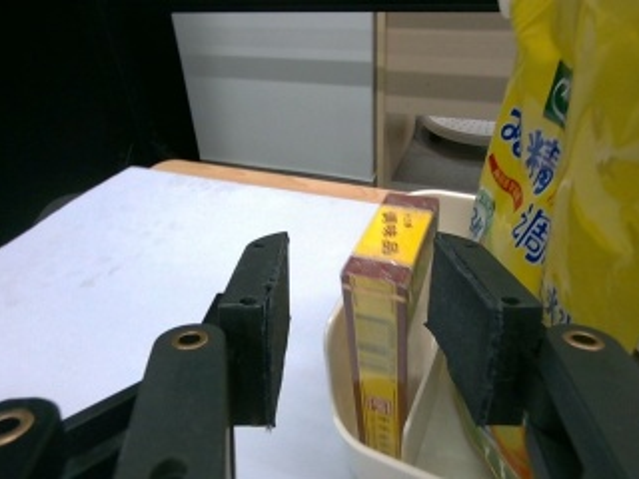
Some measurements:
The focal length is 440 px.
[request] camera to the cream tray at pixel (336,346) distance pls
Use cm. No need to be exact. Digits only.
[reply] 18
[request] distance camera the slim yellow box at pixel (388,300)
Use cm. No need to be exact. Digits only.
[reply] 15
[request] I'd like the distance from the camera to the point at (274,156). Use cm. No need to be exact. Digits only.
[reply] 160
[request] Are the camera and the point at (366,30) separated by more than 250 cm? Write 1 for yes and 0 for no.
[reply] 0
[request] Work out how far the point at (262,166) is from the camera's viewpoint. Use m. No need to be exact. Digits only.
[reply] 1.65
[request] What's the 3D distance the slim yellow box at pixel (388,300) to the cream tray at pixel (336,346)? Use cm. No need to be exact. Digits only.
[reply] 4
